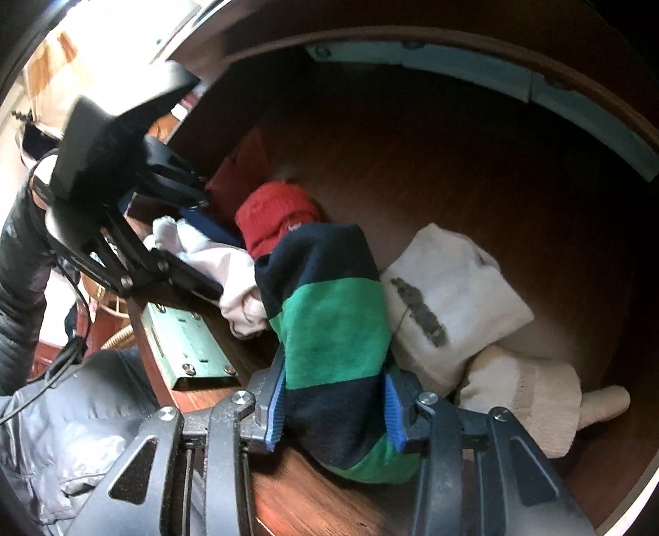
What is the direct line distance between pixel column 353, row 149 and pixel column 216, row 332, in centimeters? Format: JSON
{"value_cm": 14.8}

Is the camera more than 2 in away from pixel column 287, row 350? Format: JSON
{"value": true}

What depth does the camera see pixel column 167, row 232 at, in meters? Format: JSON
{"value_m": 0.133}

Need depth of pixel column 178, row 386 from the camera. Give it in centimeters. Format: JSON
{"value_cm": 9.9}

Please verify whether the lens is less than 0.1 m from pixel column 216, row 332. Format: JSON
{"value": false}

